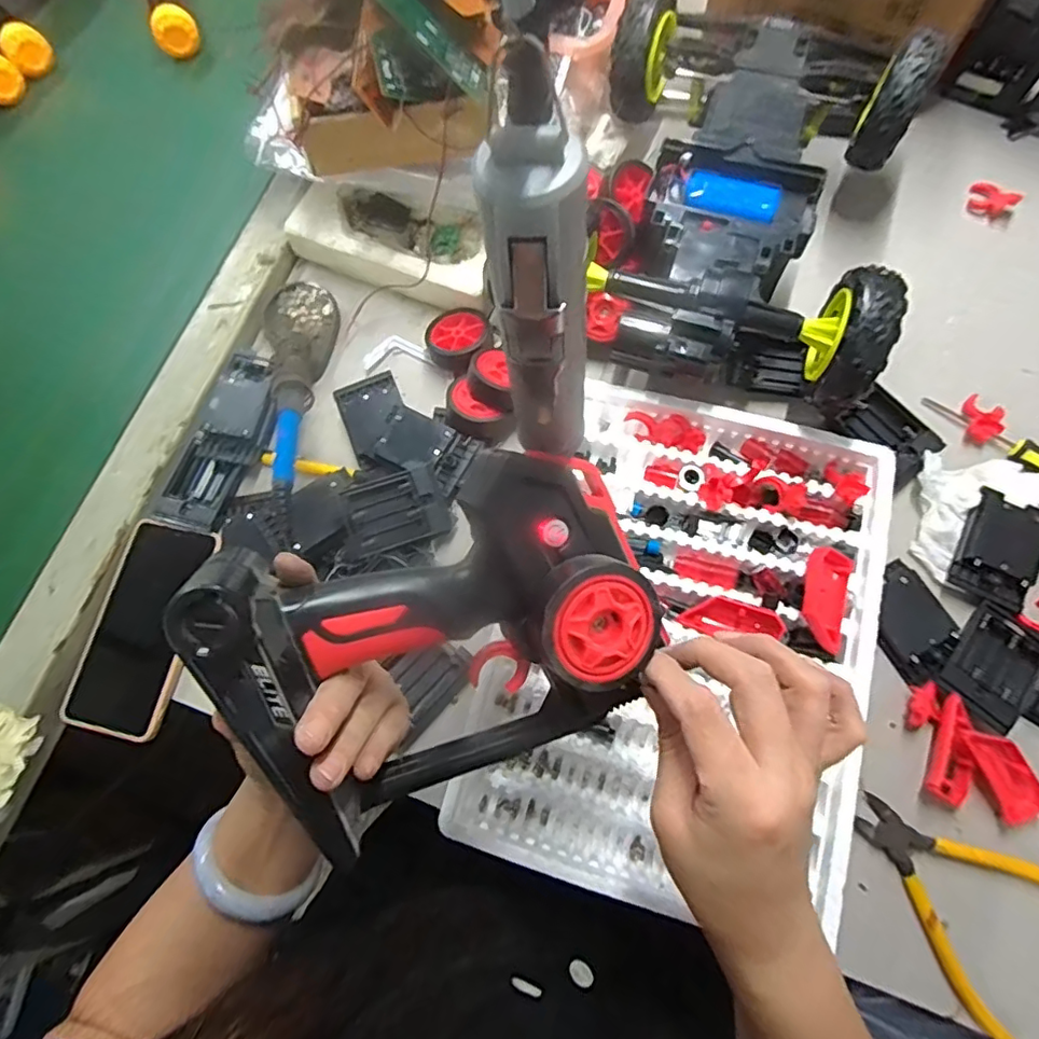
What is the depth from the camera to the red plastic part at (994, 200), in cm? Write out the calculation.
Edge pixels: (968, 187), (1018, 205)
True size across the view ≈ 4.7 cm
Apparent size = √((1018 − 968)² + (205 − 187)²) = 53 px
Focal length ≈ 600 px
Depth = focal length × true size ÷ apparent size = 600 × 4.7 ÷ 53 = 53.2 cm
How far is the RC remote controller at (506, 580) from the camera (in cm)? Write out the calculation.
Edge pixels: (230, 731), (608, 514)
True size across the view ≈ 18.9 cm
Apparent size = √((608 − 230)² + (731 − 514)²) = 436 px
Depth = focal length × true size ÷ apparent size = 600 × 18.9 ÷ 436 = 26.0 cm
